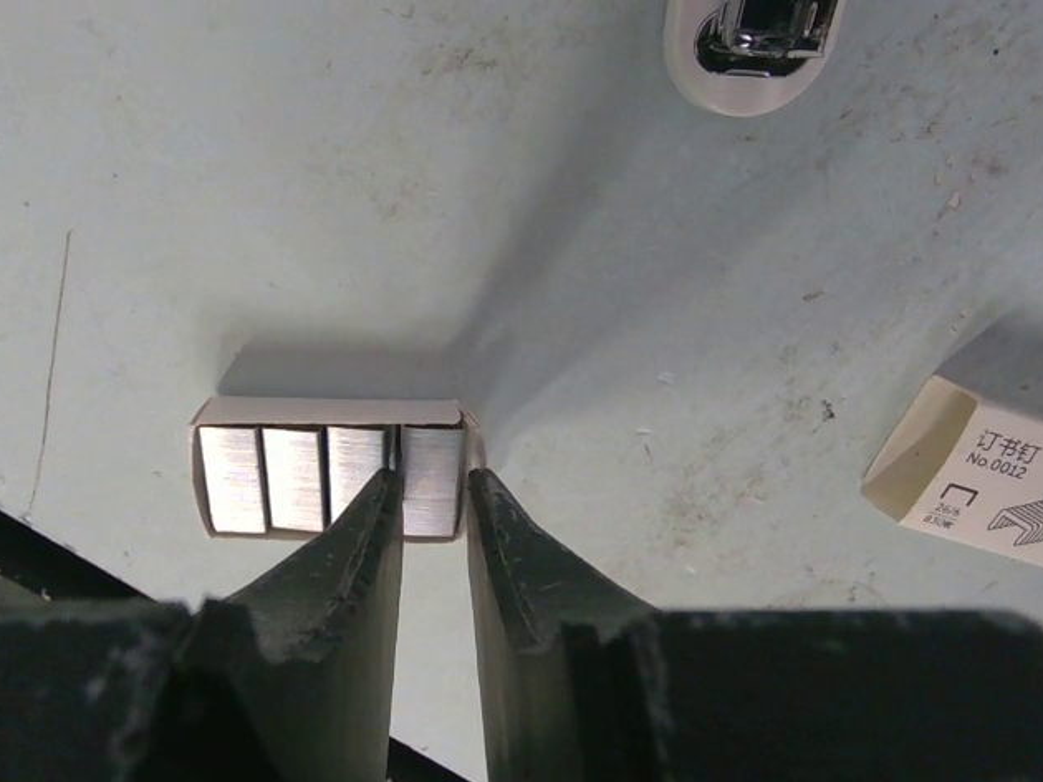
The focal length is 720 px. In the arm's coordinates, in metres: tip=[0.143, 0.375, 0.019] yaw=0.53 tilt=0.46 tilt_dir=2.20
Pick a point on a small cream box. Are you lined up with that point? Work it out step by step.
Small cream box: at (1010, 491)
Where the gripper would land: (431, 481)
Offset right in the picture ≈ 0.118 m
Offset up in the picture ≈ 0.000 m
Picture right, in the arm's axes = (cos(yaw), sin(yaw)) = (cos(0.53), sin(0.53)) = (0.863, 0.506)
Picture up, in the arm's axes = (-sin(yaw), cos(yaw)) = (-0.506, 0.863)
Move = offset right * picture right + offset up * picture up = 0.118 * (0.863, 0.506) + 0.000 * (-0.506, 0.863) = (0.102, 0.060) m
Goal = tip + move = (0.143, 0.375) + (0.102, 0.060) = (0.245, 0.435) m
Length of the move = sqrt(0.102^2 + 0.060^2) = 0.118 m
Lined up (within 0.02 m)? 0.118 >= 0.02, so no
